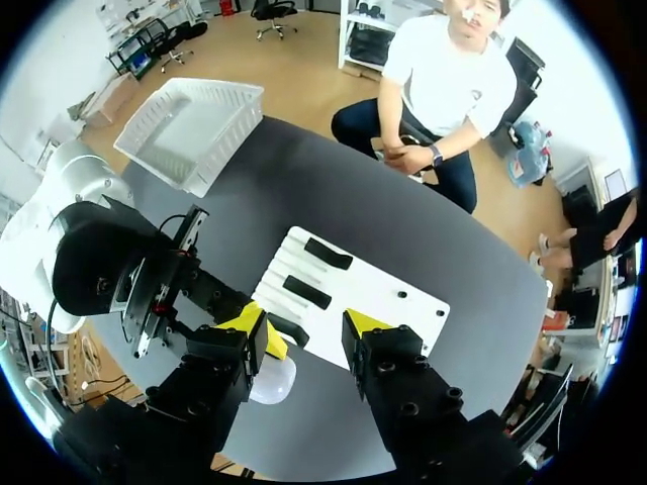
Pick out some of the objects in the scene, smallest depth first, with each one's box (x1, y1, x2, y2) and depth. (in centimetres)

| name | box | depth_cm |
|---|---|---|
| white plastic board | [253, 227, 450, 369] | 30.4 |
| white plastic basket | [114, 78, 264, 197] | 40.6 |
| black wristwatch | [421, 144, 444, 172] | 55.8 |

